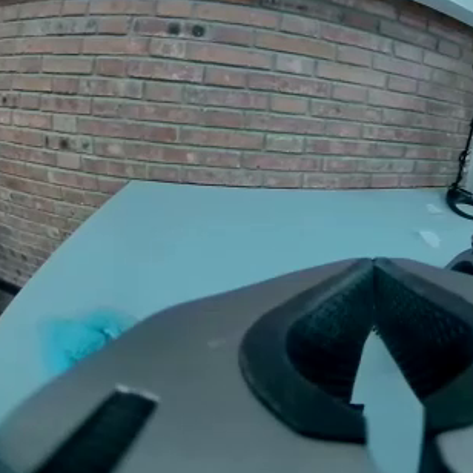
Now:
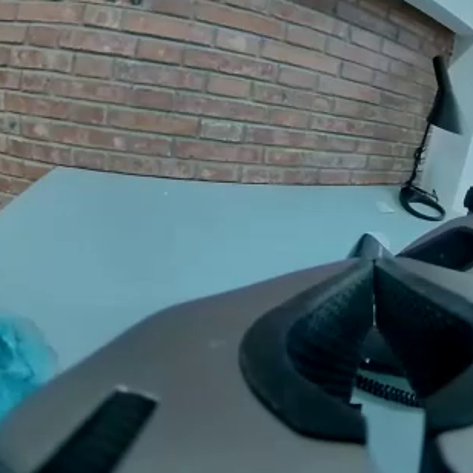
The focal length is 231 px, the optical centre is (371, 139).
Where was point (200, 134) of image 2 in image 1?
[266, 147]
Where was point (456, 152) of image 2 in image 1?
out of view
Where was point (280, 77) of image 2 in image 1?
[333, 93]
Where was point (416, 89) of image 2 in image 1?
[459, 95]
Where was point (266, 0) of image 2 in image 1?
[316, 25]
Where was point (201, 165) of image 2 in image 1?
[267, 174]
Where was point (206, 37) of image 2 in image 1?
[266, 62]
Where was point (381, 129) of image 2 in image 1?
[427, 135]
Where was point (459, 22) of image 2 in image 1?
out of view
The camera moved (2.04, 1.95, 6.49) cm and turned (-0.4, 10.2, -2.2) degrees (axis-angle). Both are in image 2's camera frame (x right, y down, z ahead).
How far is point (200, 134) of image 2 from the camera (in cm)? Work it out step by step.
Match in image 1: (266, 147)
Lens distortion: too large to triangulate
Depth ~ 52.8 cm
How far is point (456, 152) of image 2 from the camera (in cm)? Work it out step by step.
Match in image 1: out of view, so can't triangulate
Depth ~ 88.2 cm
